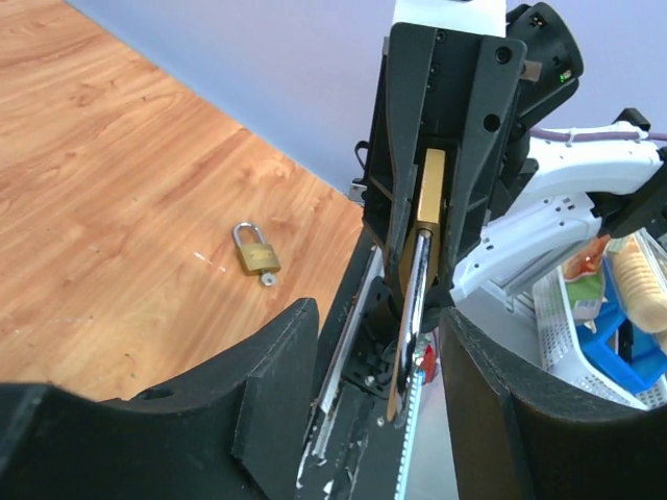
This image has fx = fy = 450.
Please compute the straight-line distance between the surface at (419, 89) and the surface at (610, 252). ~30.3 in
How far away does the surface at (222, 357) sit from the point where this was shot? ~3.7 in
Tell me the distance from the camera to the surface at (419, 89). ~8.0 in
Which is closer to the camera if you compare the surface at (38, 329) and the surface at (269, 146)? The surface at (38, 329)
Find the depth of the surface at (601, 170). ~15.7 in
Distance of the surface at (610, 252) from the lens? ~31.4 in
